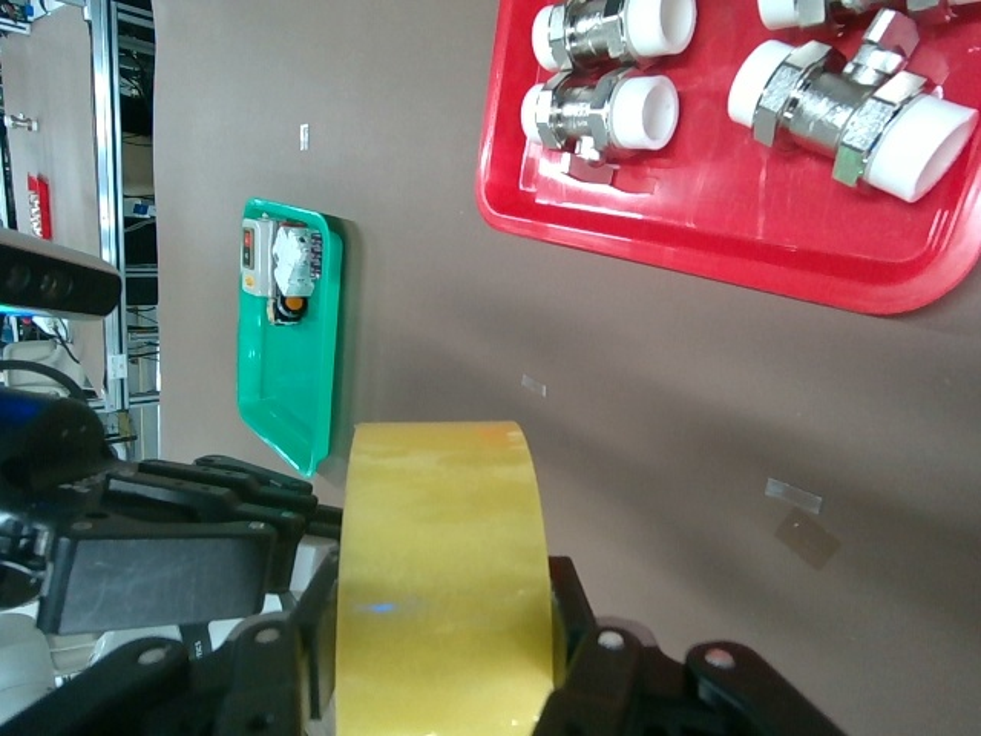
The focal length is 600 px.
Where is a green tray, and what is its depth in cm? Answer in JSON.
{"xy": [284, 361], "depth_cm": 83.8}
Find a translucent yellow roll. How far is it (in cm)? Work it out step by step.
Pixel: (445, 597)
Edge pixels: (341, 579), (547, 579)
Size in the image = 547 - 341 = 206 px
Physical size: about 4.6 cm
Distance from the camera = focal length * physical size / size in the image = 600 * 4.6 / 206 = 13.4 cm
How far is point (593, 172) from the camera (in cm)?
39.9
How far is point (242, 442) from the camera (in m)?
0.99
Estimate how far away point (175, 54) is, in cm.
107.9
